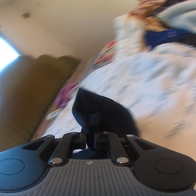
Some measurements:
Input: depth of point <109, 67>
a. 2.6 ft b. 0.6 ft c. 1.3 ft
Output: c
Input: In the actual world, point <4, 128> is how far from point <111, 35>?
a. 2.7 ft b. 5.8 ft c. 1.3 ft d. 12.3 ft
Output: b
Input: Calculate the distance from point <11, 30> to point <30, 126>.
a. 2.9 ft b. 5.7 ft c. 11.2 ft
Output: b
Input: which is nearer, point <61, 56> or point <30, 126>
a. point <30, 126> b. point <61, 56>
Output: a
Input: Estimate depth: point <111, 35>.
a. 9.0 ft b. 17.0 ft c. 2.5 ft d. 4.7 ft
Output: d
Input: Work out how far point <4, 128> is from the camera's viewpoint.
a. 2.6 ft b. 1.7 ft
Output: a
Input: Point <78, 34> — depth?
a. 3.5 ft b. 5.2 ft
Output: b
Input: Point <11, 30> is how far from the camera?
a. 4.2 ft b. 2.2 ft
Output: a
